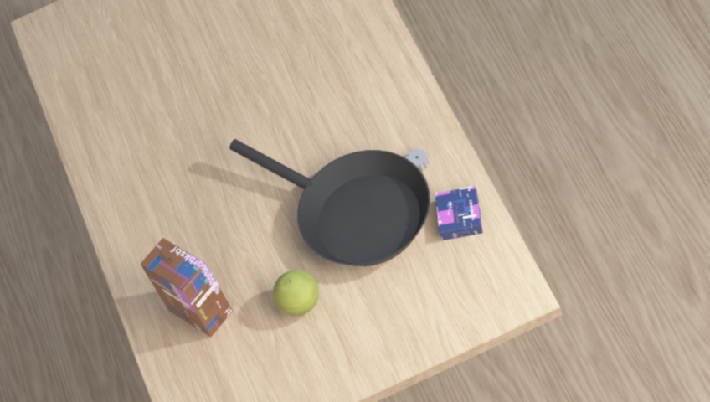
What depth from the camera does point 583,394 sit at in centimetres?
411.4

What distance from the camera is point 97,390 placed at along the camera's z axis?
4.395m

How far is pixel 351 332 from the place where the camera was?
332.5cm

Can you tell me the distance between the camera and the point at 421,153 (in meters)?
3.471

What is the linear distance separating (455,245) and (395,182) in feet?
0.590

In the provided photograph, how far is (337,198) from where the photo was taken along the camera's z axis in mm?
3479

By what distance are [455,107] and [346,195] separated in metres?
1.167

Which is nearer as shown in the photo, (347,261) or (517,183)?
(347,261)

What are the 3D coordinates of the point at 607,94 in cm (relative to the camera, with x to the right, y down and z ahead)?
(58.7, -24.8, 451.8)

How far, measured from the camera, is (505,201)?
4.422 metres

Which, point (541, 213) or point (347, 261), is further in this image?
point (541, 213)

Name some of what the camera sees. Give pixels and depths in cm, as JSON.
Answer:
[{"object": "box", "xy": [458, 213], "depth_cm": 337.4}]

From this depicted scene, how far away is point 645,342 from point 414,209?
0.930 metres

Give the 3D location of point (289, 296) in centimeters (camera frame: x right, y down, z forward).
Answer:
(-11.2, 16.4, 331.3)

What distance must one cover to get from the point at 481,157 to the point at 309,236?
1.160 meters

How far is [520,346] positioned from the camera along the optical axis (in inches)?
165.77

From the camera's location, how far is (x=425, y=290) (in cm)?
333.7

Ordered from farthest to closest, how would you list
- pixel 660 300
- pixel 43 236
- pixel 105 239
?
pixel 43 236 > pixel 660 300 > pixel 105 239
